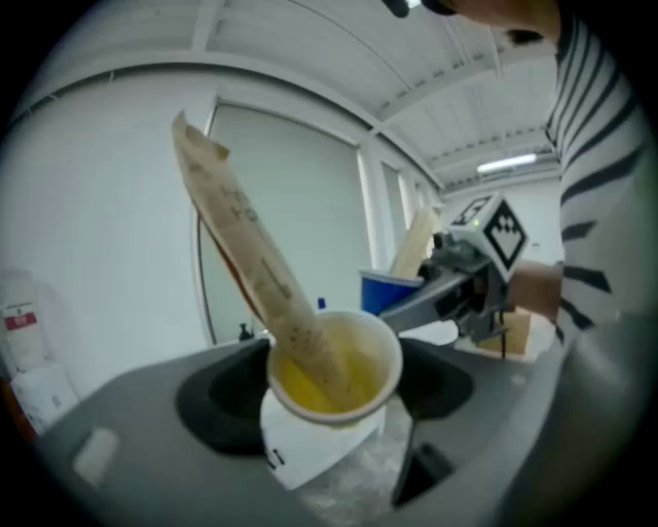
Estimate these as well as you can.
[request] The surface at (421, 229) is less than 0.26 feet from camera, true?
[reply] No.
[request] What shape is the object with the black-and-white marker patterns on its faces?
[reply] It is shaped like a cube.
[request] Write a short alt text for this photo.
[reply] A gripper holds a cup with a paper-wrapped item standing in it, with a blue cup and a marker cube in the background.
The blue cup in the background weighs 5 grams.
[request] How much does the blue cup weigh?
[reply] 5 grams
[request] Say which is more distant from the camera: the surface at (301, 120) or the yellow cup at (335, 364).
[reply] Farther: the surface at (301, 120)
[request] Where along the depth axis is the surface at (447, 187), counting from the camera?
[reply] Estimated at 9.8 feet.
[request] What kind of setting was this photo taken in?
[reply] An indoor room with white walls
